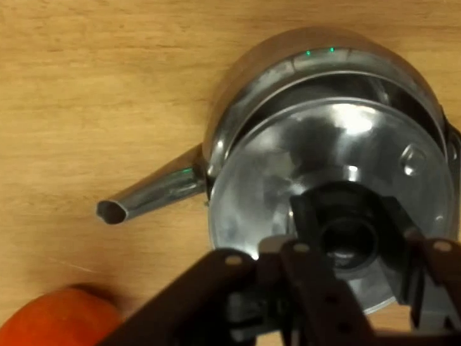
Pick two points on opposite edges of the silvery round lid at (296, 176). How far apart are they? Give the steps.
Real size ≈ 8.5 cm
Edge pixels: (213, 186), (445, 160)
Size in the image = √((445 - 213)² + (186 - 160)²) = 233 px
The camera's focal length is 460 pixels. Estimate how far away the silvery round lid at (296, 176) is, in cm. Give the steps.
Depth = focal length × real size / size in the image = 460 × 8.5 / 233 = 16.8 cm
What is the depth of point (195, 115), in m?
0.255
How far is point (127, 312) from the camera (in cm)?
31.1
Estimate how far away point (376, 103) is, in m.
0.155
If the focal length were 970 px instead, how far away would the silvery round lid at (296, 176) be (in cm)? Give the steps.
Depth = focal length × real size / size in the image = 970 × 8.5 / 233 = 35.4 cm
